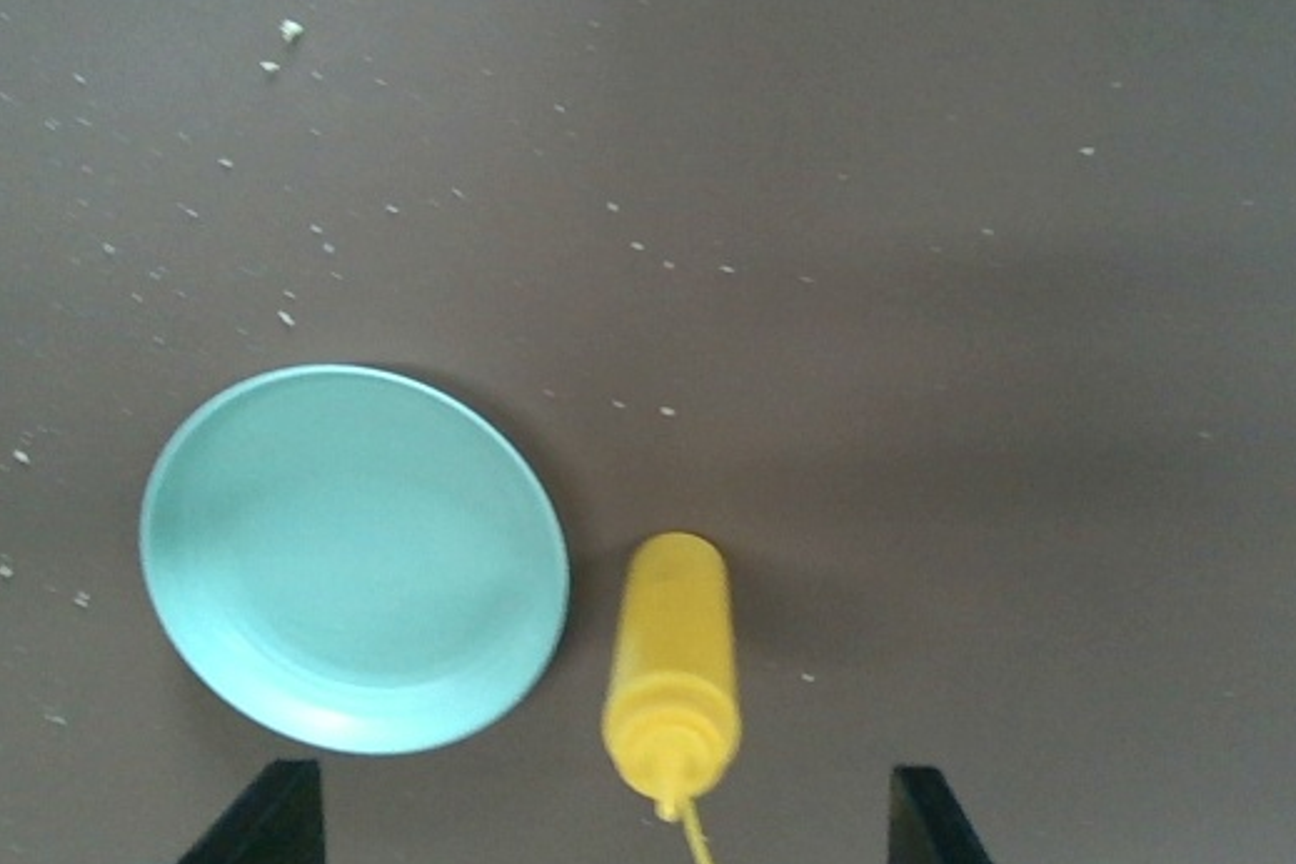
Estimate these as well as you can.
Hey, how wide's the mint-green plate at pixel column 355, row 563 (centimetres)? 19.9 centimetres.
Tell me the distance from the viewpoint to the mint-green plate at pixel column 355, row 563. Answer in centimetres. 47.1 centimetres.
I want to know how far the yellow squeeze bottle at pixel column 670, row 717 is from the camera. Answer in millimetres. 335 millimetres.
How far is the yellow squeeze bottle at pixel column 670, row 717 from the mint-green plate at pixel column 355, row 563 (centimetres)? 20.9 centimetres.
